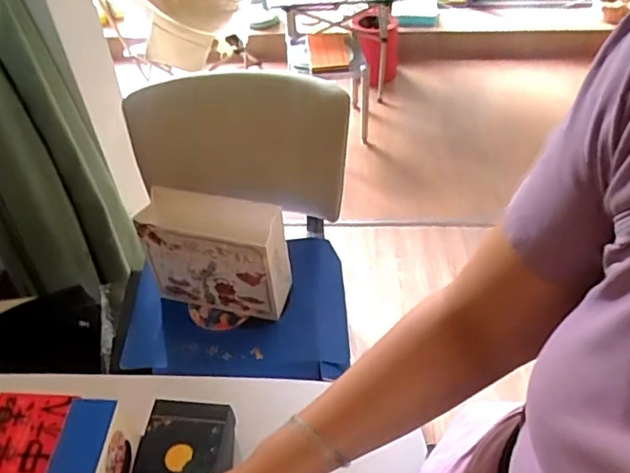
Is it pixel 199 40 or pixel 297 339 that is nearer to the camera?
pixel 297 339

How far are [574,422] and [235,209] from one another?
0.82 metres

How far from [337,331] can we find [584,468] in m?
0.83

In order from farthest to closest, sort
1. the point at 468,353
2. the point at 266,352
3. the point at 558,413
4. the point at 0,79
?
1. the point at 0,79
2. the point at 266,352
3. the point at 468,353
4. the point at 558,413

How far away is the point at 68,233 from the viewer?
155.0cm

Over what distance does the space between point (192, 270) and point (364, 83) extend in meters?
1.32

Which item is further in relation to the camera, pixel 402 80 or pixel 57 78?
pixel 402 80

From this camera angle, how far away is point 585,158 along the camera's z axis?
0.29 meters

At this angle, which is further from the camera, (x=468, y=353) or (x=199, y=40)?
(x=199, y=40)

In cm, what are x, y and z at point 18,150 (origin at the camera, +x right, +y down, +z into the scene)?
(-70.9, -20.6, 133.7)

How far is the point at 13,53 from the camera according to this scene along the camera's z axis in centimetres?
118.3

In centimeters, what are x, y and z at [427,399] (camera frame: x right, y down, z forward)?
(8.9, 12.9, 44.5)

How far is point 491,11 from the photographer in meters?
2.39

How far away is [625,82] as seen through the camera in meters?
0.27

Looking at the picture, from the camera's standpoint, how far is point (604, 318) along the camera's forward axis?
273 millimetres

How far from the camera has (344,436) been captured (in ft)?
1.46

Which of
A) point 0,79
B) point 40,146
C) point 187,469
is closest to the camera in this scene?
point 187,469

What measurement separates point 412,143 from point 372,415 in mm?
1717

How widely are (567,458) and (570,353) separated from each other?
0.166ft

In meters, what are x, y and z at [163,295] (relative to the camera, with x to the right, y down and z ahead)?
(-0.307, 0.120, 1.135)

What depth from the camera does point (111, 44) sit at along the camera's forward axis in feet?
8.70

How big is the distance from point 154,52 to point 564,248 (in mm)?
2247

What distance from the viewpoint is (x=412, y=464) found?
64.0 centimetres
